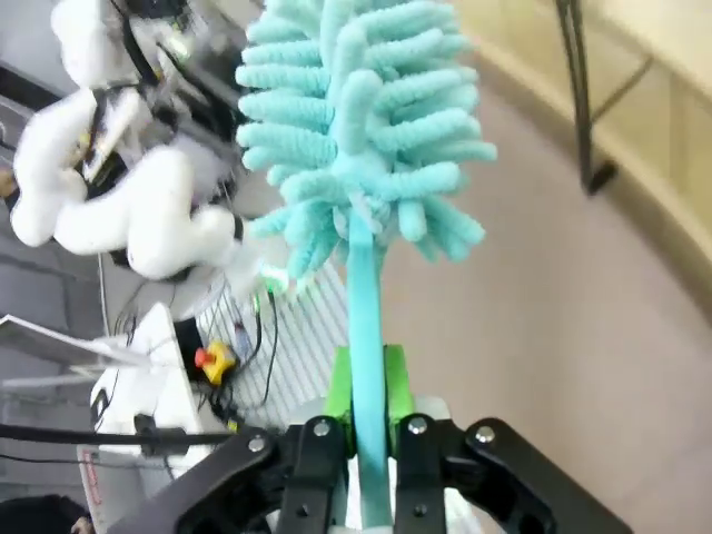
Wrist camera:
Between the point at (492, 267) and the point at (623, 354), the nearer to the camera turns out to be the point at (623, 354).
As far as I can tell, the point at (633, 289) is 44 centimetres from the camera.
The segment joining the point at (180, 239) and the point at (436, 313) has a length of 47 centimetres.
Looking through the camera, the point at (92, 107) is about 63 centimetres away.
The point at (436, 313) is at a depth of 59 centimetres.
The camera sees the point at (36, 402) at a depth of 209 centimetres.
